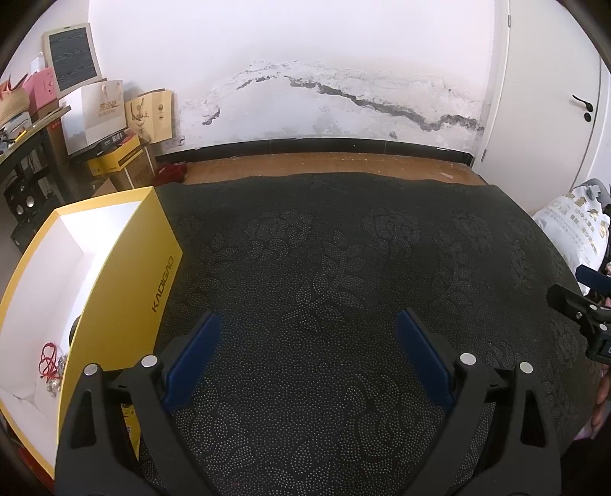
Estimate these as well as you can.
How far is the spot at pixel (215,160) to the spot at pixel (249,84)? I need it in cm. Close to 57.6 cm.
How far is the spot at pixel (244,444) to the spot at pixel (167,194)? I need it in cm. Close to 43.2 cm.
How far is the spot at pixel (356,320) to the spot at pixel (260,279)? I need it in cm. Close to 11.5 cm.
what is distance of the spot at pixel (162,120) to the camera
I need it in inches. About 43.4 in from the camera.
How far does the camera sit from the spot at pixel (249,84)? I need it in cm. The spot at pixel (249,84) sits about 114.5 cm away.
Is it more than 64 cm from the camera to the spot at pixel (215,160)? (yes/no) Yes
